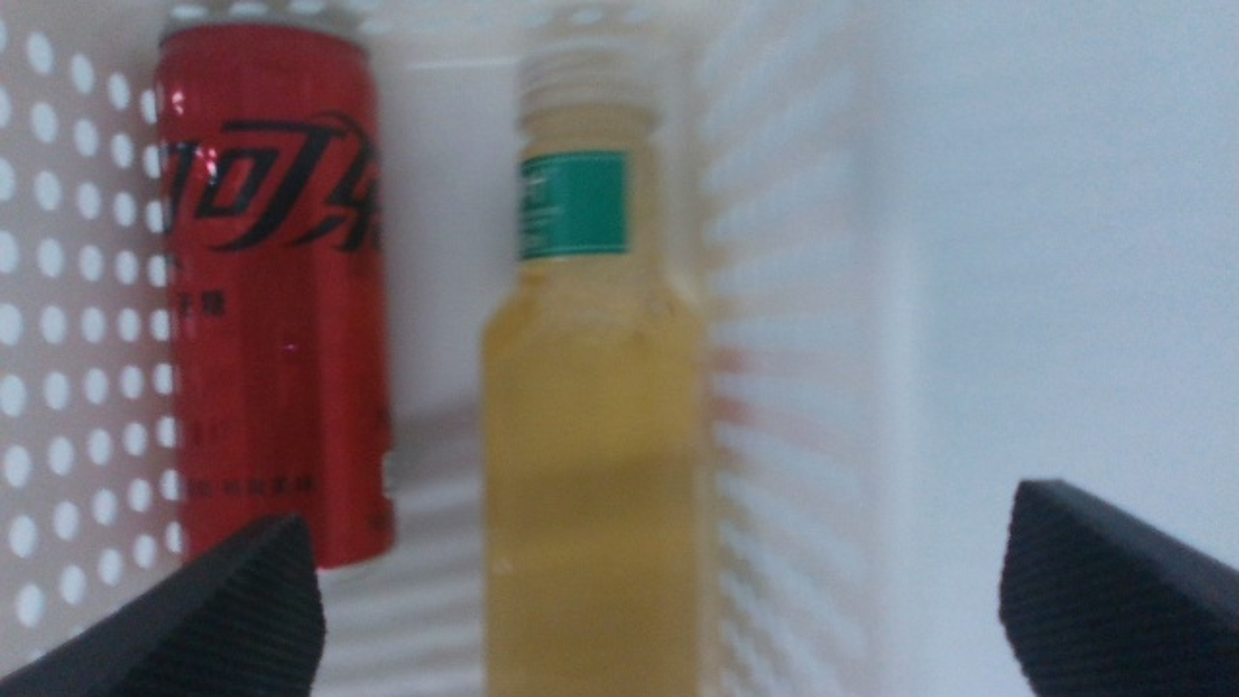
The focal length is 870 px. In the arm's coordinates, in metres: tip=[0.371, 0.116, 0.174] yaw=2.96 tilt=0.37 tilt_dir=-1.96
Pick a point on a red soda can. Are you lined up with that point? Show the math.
Red soda can: pixel (271, 291)
Where the gripper would land: (610, 458)
Error right in the image: about -0.082 m
Error up in the image: about 0.046 m
Image right, in the arm's axes = (cos(yaw), sin(yaw)) = (cos(2.96), sin(2.96)) = (-0.984, 0.181)
Image up, in the arm's axes = (-sin(yaw), cos(yaw)) = (-0.181, -0.984)
Move = error right * image right + error up * image up = -0.082 * (-0.984, 0.181) + 0.046 * (-0.181, -0.984) = (0.072, -0.060) m
Target = tip + move = (0.371, 0.116) + (0.072, -0.060) = (0.443, 0.056) m
Length of the move = sqrt(0.072^2 + (-0.060)^2) = 0.094 m
Lined up (within 0.02 m)? 0.094 >= 0.02, so no
